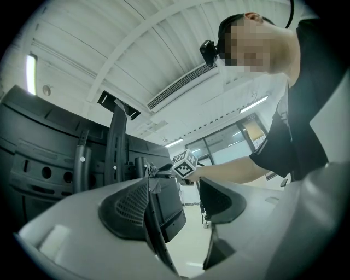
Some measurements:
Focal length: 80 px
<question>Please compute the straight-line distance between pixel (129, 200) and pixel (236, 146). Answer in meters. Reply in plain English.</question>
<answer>The real-world distance between pixel (129, 200) and pixel (236, 146) is approximately 3.948 m.</answer>
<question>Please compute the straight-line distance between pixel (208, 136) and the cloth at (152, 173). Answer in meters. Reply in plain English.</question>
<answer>The real-world distance between pixel (208, 136) and the cloth at (152, 173) is approximately 3.727 m.</answer>
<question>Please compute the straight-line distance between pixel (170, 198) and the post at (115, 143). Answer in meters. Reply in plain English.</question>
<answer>The real-world distance between pixel (170, 198) and the post at (115, 143) is approximately 0.537 m.</answer>
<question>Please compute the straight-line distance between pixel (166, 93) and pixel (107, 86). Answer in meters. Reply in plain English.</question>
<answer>The real-world distance between pixel (166, 93) and pixel (107, 86) is approximately 1.097 m.</answer>
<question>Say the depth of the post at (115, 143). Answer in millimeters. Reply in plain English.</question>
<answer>The camera is separated from the post at (115, 143) by 289 mm.</answer>
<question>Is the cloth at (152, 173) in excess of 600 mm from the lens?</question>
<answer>No</answer>
